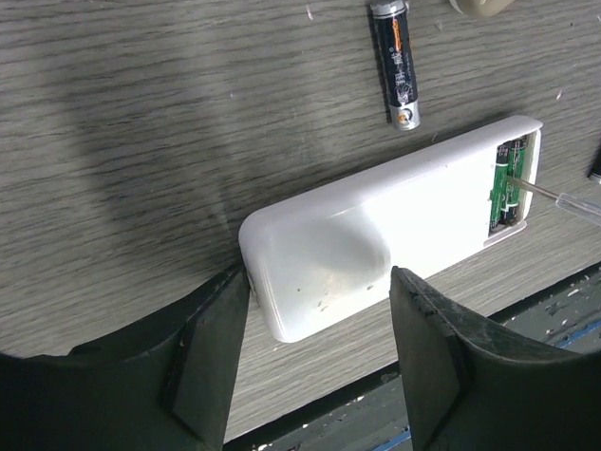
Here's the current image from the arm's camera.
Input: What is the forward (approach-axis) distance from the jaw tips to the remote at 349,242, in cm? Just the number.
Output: 0.5
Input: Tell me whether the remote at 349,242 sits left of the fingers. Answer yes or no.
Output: No.
